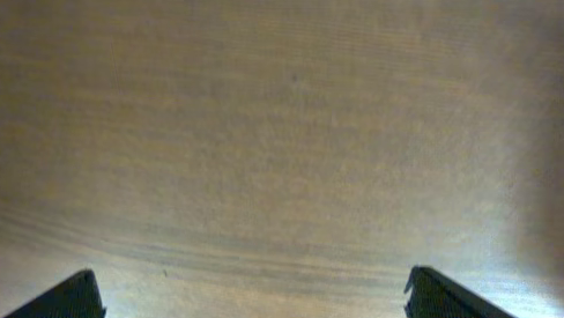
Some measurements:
The spot at pixel (432, 83) sits 12.3in from the camera.
The spot at pixel (143, 52) sits 12.7in from the camera.
The spot at pixel (203, 79) sits 12.6in from the camera.
The spot at pixel (36, 286) sits 13.3in from the camera.
The spot at pixel (271, 54) sits 12.5in from the camera.
